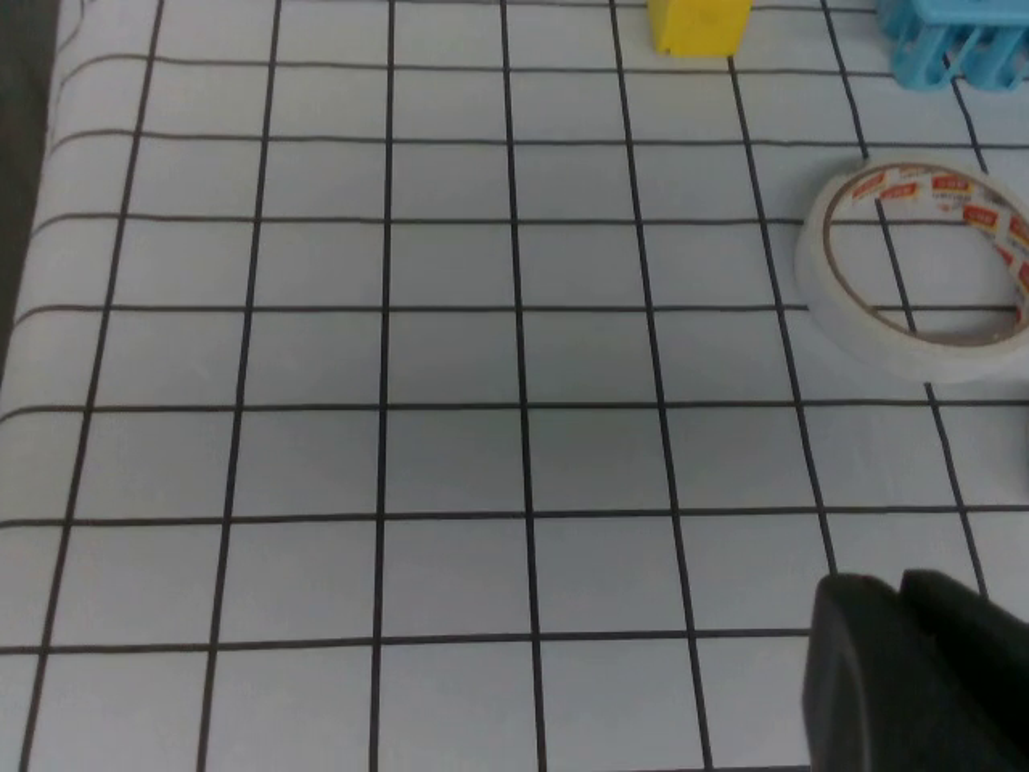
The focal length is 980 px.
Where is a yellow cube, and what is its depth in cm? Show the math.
Pixel: (692, 28)
Edges: (651, 28), (743, 28)
Apparent span = 743 - 651 = 92 px
True span ≈ 3.9 cm
Distance from the camera = focal length · true span / apparent span = 980 · 3.9 / 92 = 41.5 cm
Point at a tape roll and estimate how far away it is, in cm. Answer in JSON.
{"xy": [917, 184], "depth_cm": 39.8}
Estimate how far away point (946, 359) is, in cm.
35.0
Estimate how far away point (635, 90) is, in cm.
42.6
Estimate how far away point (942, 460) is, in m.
0.345
